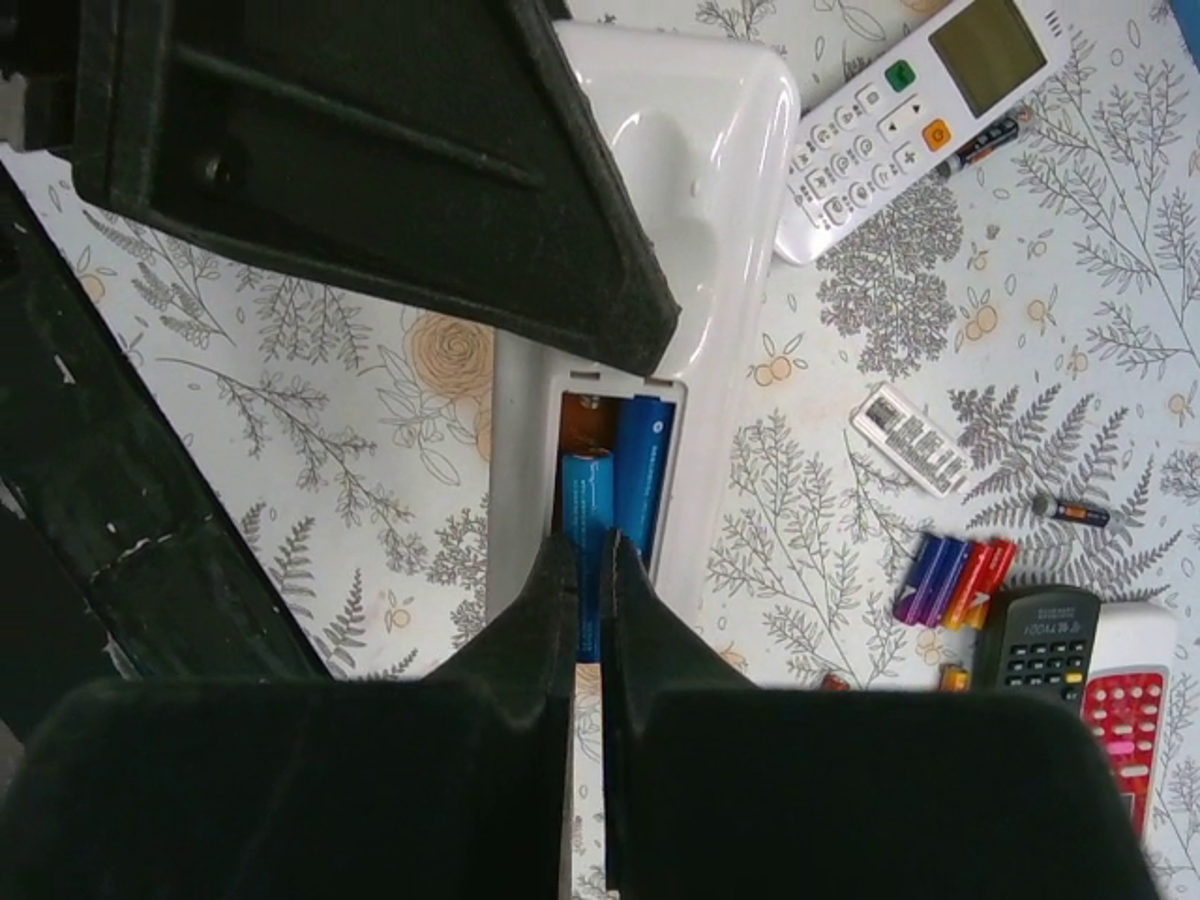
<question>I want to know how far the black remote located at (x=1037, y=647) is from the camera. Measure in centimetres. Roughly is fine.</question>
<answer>32 cm</answer>
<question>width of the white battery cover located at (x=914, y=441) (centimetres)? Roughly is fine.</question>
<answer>2 cm</answer>
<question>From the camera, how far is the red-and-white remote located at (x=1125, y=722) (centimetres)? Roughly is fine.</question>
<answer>35 cm</answer>
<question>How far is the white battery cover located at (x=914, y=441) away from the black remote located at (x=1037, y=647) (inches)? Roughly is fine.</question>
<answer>4 in</answer>
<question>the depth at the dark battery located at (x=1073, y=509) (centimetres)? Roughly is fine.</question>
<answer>33 cm</answer>
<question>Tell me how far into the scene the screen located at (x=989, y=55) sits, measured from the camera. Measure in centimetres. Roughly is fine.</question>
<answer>28 cm</answer>
